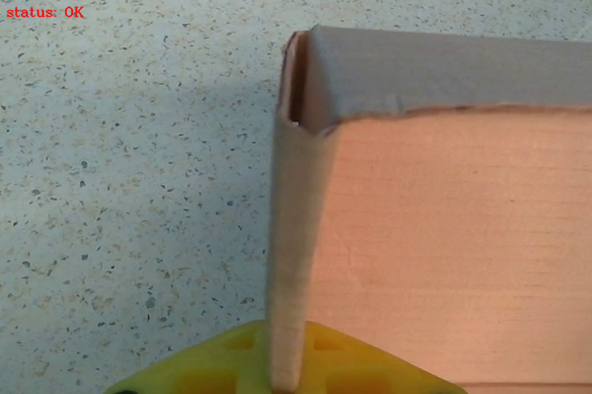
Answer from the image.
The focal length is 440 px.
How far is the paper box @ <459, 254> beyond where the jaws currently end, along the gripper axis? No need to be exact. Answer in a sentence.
The forward distance from the fingertips along the gripper's axis to the paper box @ <459, 254> is 19 mm.
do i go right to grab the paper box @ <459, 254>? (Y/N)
Y
